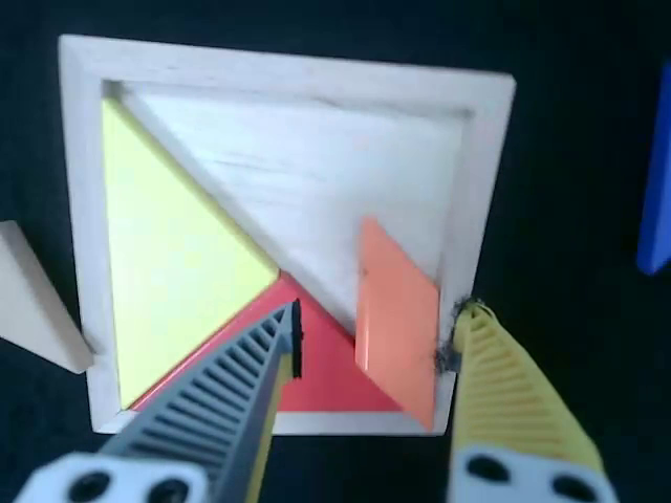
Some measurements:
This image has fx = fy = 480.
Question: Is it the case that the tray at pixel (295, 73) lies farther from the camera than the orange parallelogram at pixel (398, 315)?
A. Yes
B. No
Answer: B

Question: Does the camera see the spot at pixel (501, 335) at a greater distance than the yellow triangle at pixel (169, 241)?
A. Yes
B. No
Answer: B

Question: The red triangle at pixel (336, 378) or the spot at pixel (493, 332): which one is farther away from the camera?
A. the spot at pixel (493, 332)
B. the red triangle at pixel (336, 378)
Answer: B

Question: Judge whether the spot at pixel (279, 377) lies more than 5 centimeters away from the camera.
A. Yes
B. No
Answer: A

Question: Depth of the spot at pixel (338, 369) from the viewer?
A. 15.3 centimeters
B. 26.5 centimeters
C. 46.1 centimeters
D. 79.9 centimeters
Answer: A

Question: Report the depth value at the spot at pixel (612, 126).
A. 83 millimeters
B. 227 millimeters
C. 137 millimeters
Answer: C

